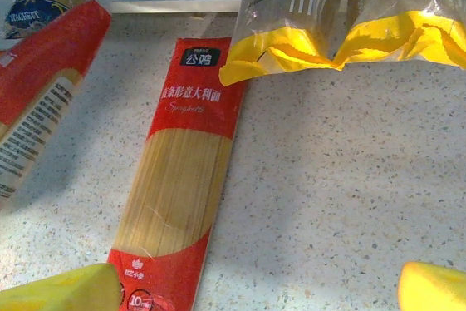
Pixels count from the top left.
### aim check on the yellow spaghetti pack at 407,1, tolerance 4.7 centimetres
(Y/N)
N

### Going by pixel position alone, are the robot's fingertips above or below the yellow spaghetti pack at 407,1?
below

